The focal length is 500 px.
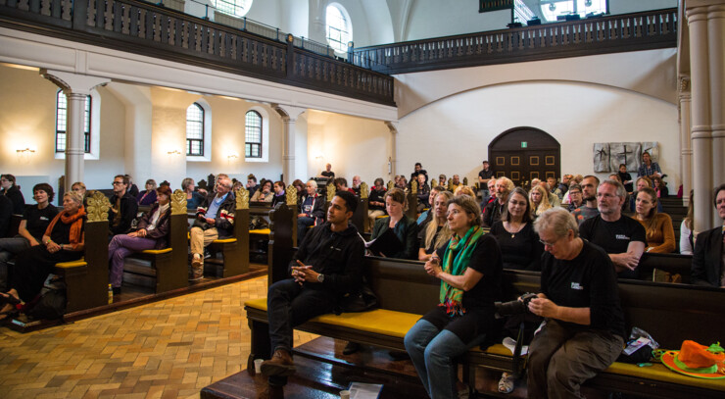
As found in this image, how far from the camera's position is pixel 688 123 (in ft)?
31.4

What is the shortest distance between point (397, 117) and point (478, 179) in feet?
11.7

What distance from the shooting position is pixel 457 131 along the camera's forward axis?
53.7 ft

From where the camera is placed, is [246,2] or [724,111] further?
[246,2]

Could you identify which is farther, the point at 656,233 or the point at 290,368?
the point at 656,233

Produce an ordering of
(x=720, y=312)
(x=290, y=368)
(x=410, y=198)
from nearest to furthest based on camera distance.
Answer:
(x=720, y=312), (x=290, y=368), (x=410, y=198)

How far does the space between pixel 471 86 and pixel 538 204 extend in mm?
11690

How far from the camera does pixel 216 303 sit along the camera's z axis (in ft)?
19.1

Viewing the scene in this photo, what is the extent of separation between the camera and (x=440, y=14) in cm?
1988

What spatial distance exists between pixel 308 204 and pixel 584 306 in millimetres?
6437

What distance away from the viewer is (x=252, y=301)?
3.88m

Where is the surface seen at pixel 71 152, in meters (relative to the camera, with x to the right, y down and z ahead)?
(-5.15, -0.83, 8.80)

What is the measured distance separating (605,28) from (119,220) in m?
13.4

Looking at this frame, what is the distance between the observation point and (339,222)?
3.68 m

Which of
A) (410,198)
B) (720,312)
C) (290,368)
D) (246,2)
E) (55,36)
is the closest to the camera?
(720,312)

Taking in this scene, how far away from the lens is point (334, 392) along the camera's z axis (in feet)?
11.1

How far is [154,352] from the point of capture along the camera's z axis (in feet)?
14.0

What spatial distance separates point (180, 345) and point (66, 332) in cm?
125

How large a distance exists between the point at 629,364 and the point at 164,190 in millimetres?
5478

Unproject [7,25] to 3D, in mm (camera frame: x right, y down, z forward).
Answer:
(-5582, -2726, 7836)

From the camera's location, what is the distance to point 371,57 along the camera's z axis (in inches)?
680

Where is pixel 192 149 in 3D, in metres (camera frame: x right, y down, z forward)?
(-5.40, -1.59, 15.84)

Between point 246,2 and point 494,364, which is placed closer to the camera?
point 494,364
